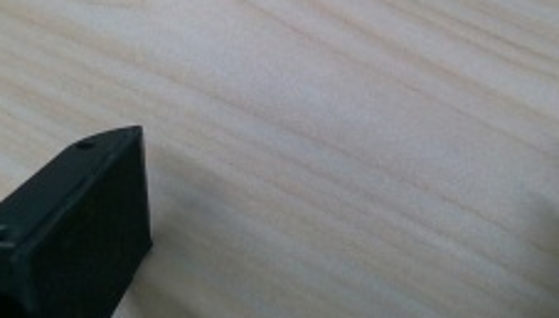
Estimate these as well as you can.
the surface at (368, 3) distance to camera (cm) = 12.6
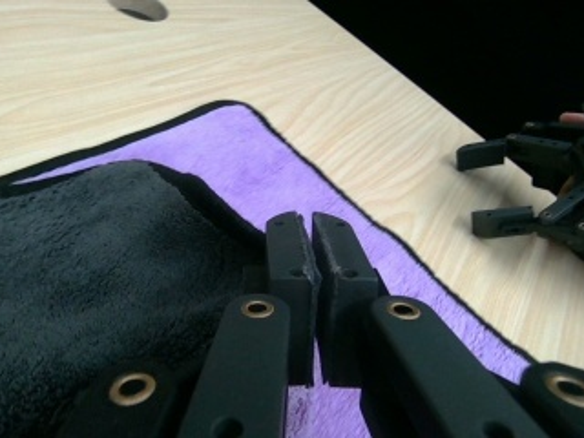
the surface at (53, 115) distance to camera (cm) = 21.4
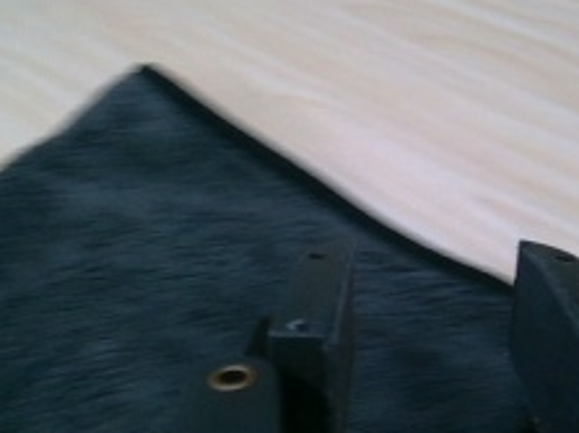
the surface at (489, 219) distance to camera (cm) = 18.9
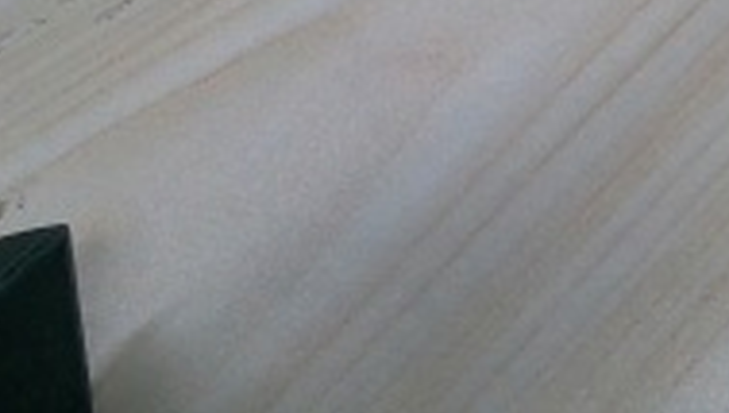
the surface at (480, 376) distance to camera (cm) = 9.8
